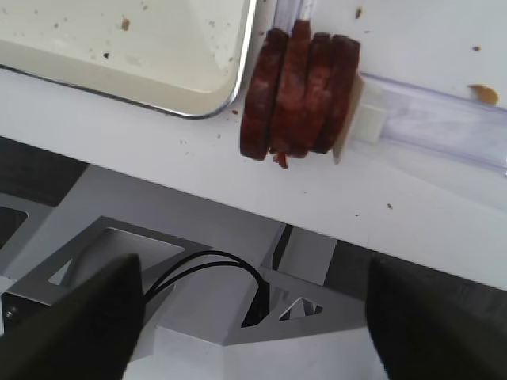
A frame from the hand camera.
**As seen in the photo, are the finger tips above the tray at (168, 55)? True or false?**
False.

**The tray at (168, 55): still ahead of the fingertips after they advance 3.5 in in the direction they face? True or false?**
True.

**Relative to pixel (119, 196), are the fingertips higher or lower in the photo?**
Lower.

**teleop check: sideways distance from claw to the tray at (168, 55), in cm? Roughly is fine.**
5 cm to the left.

